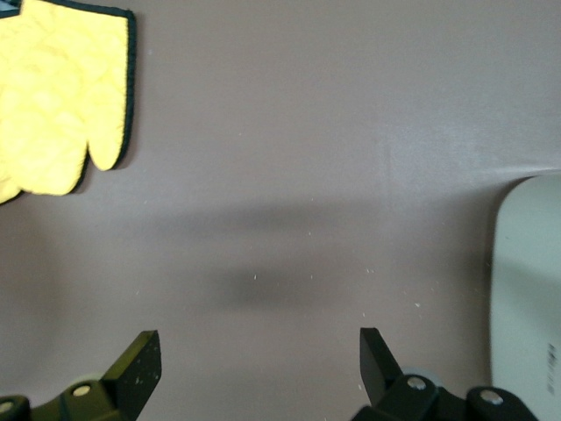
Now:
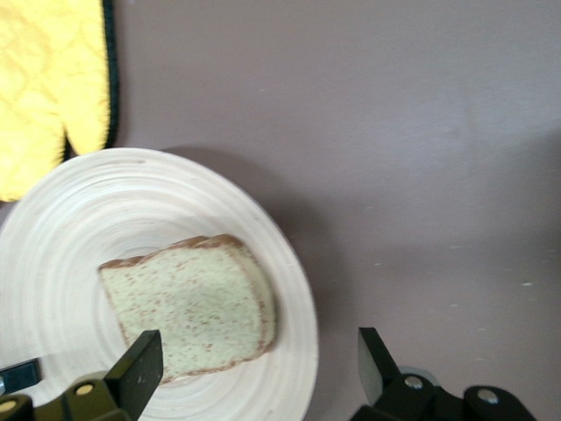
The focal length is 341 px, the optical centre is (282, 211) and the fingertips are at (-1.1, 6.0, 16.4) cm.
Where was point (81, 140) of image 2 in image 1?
[99, 154]
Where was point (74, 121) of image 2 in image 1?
[95, 138]
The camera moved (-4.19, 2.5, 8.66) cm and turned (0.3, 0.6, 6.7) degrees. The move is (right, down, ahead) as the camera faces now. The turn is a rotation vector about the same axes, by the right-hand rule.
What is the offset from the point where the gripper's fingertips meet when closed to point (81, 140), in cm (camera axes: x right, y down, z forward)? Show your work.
Same point in image 1: (99, 154)
Lens distortion: small
Corrected for the turn = (99, 154) rotated by (-0.3, -0.6, -6.7) degrees = (89, 178)
Shift in y = 178 - 140 = 38 px
Pixels from centre = 178 - 211 = -33 px
Depth = (focal length * move down - pixels from centre * move ahead) / shift = (341 * 2.5 - (-33) * 8.66) / 38 = (852.5 - (-285.78)) / 38 = 1138.28 / 38 = 30.0 cm
Right of the camera: about -17.9 cm
Down from the camera: about -6.3 cm
Offset = (right, down, depth) - fingertips = (-17.9, -6.3, 30.0) - (-1.1, 6.0, 16.4) = (-16.8, -12.3, 13.6) cm
Would the fingertips close on that exact spot? no
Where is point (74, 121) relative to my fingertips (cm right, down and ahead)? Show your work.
Same point in image 1: (95, 138)
Lens distortion: small
Corrected for the turn = (95, 138) rotated by (-0.3, -0.6, -6.7) degrees = (83, 162)
Shift in y = 162 - 121 = 41 px
Pixels from centre = 162 - 211 = -49 px
Depth = (focal length * move down - pixels from centre * move ahead) / shift = (341 * 2.5 - (-49) * 8.66) / 41 = (852.5 - (-424.34)) / 41 = 1276.84 / 41 = 31.1 cm
Right of the camera: about -19.3 cm
Down from the camera: about -8.4 cm
Offset = (right, down, depth) - fingertips = (-19.3, -8.4, 31.1) - (-1.1, 6.0, 16.4) = (-18.2, -14.4, 14.7) cm
Would the fingertips close on that exact spot? no
